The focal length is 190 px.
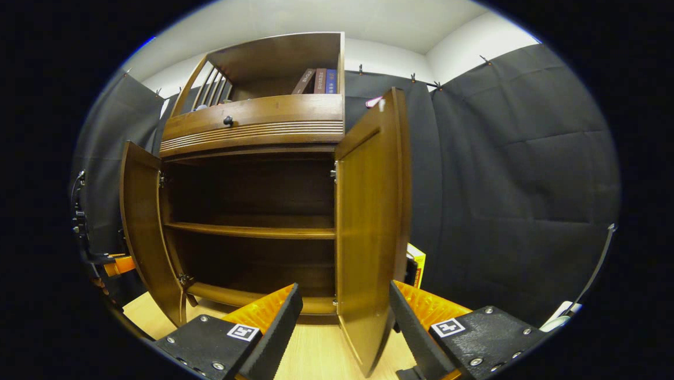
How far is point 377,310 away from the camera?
17.3 cm

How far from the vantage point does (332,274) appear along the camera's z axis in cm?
71.9

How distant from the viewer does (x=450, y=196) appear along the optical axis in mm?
915

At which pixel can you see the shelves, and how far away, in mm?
(250, 230), 475 mm

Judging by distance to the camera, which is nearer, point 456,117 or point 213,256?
point 213,256

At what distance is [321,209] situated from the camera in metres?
0.832

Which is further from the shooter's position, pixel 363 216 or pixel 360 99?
pixel 360 99

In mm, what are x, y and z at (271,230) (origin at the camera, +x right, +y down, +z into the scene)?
(-178, 118, 484)

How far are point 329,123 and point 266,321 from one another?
42.3cm

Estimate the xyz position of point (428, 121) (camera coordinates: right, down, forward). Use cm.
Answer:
(54.3, -48.4, 99.7)

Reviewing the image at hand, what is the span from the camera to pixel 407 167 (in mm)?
153

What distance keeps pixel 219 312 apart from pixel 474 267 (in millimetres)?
1102

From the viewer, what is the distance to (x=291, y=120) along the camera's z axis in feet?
1.346

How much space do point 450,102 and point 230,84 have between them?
128.0 cm

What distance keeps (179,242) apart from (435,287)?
1.263 m

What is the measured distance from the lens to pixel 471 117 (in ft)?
2.595

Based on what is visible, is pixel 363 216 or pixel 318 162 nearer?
pixel 363 216

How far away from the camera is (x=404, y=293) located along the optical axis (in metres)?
0.113
